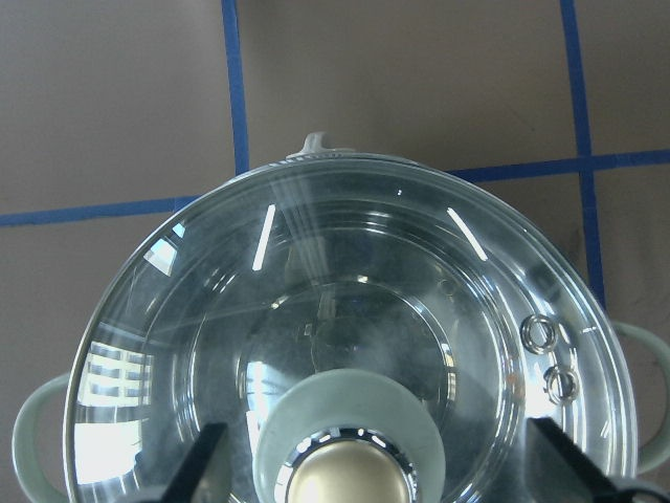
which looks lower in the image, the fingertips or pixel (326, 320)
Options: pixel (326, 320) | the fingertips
the fingertips
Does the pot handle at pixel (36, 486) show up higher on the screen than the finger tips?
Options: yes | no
no
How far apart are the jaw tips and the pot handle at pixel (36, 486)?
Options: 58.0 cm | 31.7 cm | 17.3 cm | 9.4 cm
17.3 cm
